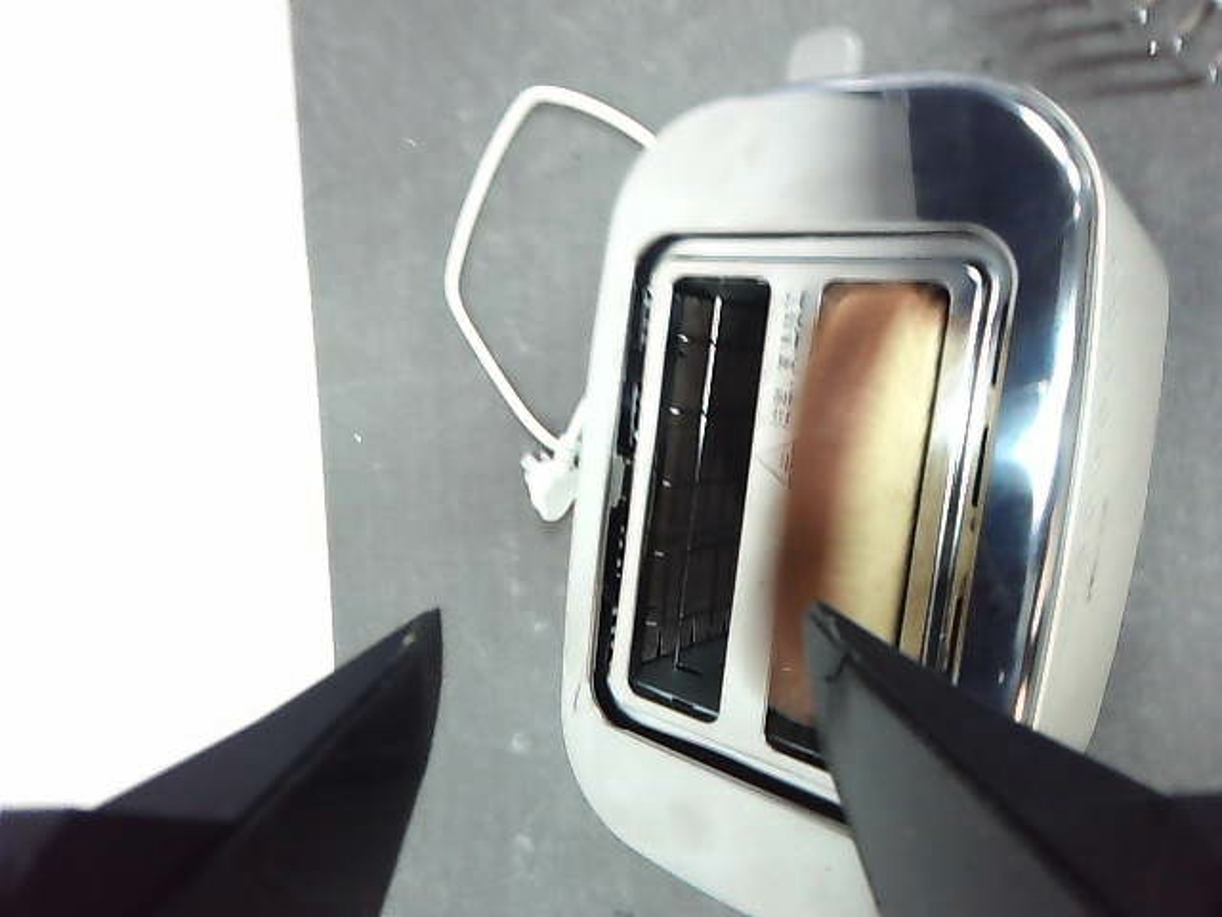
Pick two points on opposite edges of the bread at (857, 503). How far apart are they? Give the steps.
Actual span ~ 3.8 cm
Endpoints: (786, 492), (916, 513)
Span in pixels = sqrt((916 - 786)**2 + (513 - 492)**2) = 132 px
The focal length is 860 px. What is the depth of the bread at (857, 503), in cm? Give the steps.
Depth = focal length * actual span / span in pixels = 860 * 3.8 / 132 = 24.8 cm
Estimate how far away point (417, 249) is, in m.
0.616
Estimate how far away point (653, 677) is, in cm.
29.3
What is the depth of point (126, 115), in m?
0.591
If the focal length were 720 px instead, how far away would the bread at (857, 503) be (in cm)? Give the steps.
Depth = focal length * actual span / span in pixels = 720 * 3.8 / 132 = 20.7 cm
